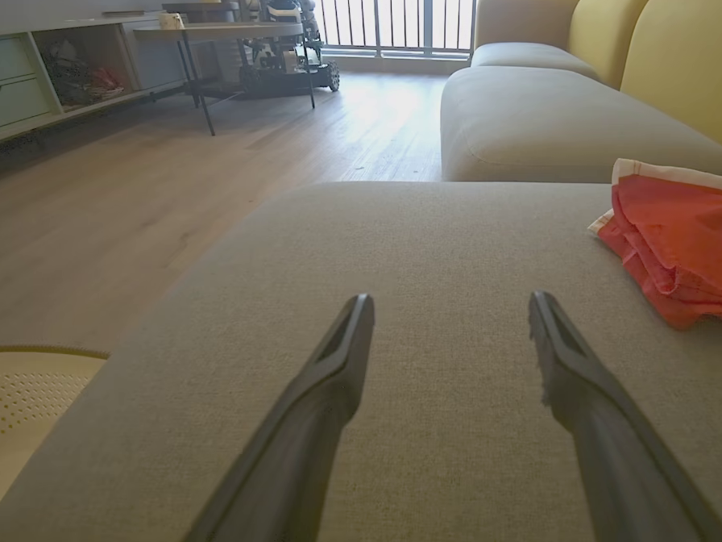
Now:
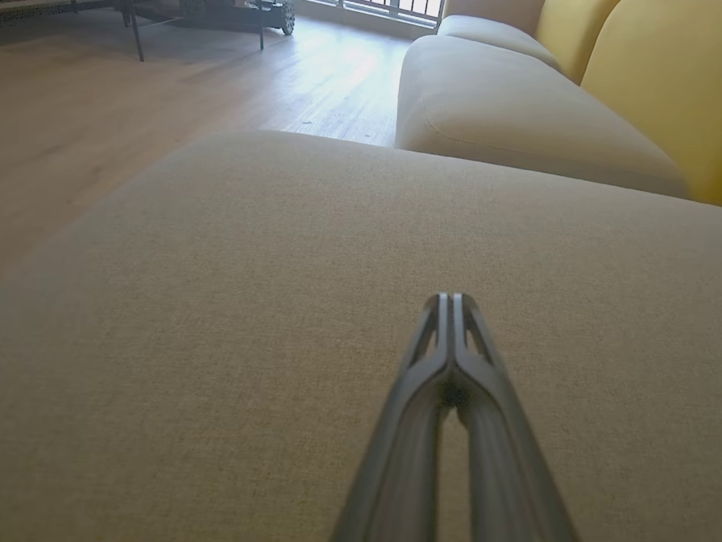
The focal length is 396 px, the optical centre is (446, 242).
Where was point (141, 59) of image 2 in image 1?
[212, 133]
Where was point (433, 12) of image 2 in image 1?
[465, 45]
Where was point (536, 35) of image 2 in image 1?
[568, 48]
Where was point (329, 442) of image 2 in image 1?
[404, 454]
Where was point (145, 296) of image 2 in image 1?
[240, 339]
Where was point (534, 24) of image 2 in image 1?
[565, 38]
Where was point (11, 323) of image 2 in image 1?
[137, 372]
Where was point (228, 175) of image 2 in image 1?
[297, 227]
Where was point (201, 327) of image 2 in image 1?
[288, 361]
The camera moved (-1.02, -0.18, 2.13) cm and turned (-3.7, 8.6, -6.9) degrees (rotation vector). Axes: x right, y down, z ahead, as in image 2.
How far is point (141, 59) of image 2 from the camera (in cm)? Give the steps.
Same point in image 1: (212, 133)
Lens distortion: too large to triangulate
Depth by eye ≈ 170.7 cm
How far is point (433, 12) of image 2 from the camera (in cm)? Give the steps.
Same point in image 1: (465, 45)
Lens distortion: small
Corrected for the turn = (465, 45) rotated by (3.7, -8.6, 6.9) degrees = (431, 12)
Parallax in x = 431 - 433 = -2 px, too small to triangulate
Depth by eye ≈ 354.1 cm
